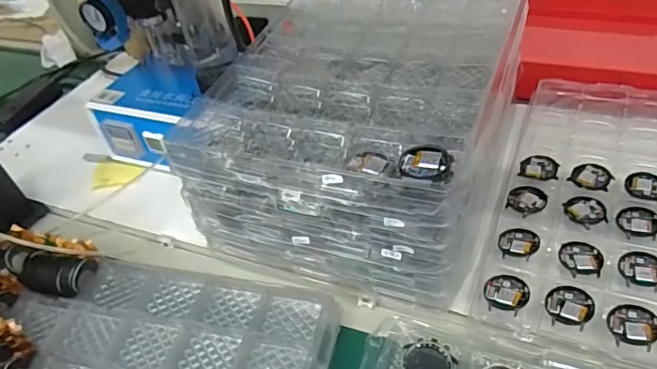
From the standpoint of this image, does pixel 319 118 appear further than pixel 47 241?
No

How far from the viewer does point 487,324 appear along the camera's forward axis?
1.539 ft

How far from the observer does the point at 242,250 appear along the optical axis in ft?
1.969

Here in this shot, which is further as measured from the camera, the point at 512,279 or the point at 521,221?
the point at 521,221

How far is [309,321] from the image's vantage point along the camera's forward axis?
531 millimetres

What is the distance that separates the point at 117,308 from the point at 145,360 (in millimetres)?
79

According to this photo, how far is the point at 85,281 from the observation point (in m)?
0.589

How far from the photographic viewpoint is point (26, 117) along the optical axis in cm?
94.5

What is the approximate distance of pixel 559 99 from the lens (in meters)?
0.732

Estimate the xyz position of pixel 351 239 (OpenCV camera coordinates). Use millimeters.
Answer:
(23, 54, 484)

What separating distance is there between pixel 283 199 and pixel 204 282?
0.167 m

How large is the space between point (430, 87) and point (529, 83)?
1.039ft

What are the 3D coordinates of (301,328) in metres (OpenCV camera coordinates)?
(-0.028, 0.154, 0.525)

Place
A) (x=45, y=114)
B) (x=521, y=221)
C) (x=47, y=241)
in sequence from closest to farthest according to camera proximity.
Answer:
1. (x=521, y=221)
2. (x=47, y=241)
3. (x=45, y=114)

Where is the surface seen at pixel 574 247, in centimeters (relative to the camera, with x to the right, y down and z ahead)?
(26.7, 6.8, 52.3)

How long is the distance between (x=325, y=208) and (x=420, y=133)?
0.117 meters

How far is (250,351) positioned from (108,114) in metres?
0.420

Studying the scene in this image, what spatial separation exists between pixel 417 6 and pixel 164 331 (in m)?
0.511

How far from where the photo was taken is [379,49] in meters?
0.617

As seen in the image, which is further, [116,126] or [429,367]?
[116,126]

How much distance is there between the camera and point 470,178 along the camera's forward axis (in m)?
0.457

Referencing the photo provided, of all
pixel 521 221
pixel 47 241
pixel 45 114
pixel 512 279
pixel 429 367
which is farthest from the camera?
pixel 45 114

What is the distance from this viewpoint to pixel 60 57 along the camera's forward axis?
113.9 centimetres
